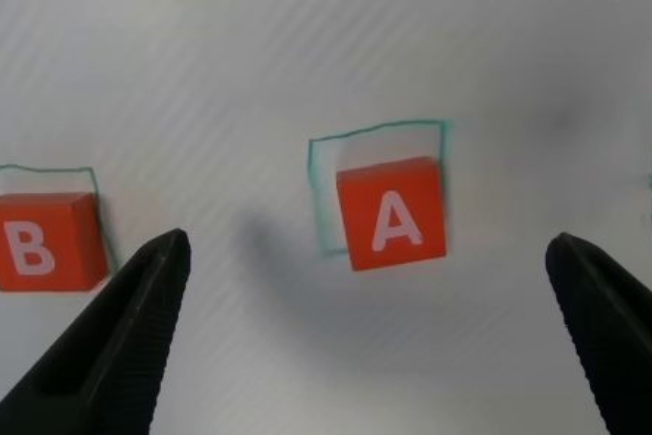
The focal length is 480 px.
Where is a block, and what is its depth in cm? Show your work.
Location: (391, 214)
Edge pixels: (344, 222), (441, 205)
Size in pixels = √((441 - 344)² + (222 - 205)²) = 98 px
Physical size ≈ 2.9 cm
Depth = focal length · physical size / size in pixels = 480 · 2.9 / 98 = 14.2 cm
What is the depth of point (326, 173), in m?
0.15
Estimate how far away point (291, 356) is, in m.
0.18
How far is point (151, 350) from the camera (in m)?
0.10
